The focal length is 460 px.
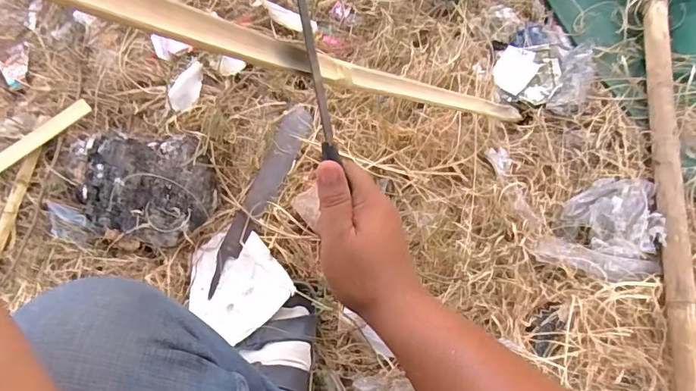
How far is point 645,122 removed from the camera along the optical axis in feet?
2.40

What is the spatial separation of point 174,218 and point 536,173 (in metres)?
0.56

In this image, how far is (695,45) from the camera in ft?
2.52

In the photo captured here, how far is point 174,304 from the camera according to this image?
1.094 ft

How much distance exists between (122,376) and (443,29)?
0.74m

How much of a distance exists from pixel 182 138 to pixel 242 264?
0.22m

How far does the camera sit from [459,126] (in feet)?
2.44

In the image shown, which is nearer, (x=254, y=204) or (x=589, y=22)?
(x=254, y=204)

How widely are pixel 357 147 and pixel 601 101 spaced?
40.7cm

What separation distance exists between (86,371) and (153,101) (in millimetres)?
641

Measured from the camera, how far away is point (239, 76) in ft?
2.69

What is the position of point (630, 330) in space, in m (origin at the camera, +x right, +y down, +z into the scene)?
(0.378, 0.180, 0.619)

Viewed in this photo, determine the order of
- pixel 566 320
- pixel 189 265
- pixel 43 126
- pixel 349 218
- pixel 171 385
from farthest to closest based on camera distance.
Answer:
pixel 43 126 → pixel 189 265 → pixel 566 320 → pixel 349 218 → pixel 171 385

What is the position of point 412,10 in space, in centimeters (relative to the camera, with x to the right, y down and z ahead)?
(11.6, -33.6, 83.9)

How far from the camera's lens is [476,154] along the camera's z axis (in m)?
0.73

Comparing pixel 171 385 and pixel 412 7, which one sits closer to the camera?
pixel 171 385

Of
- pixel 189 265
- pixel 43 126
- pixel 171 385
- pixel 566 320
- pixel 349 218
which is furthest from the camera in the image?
pixel 43 126

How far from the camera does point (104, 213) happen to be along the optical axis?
67.9 centimetres

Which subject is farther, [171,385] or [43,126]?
[43,126]

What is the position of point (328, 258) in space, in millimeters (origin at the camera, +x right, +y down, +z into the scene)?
(-14, 46, 337)

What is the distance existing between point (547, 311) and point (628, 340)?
106 mm

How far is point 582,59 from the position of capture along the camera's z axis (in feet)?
2.52

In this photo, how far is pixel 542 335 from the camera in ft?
2.08
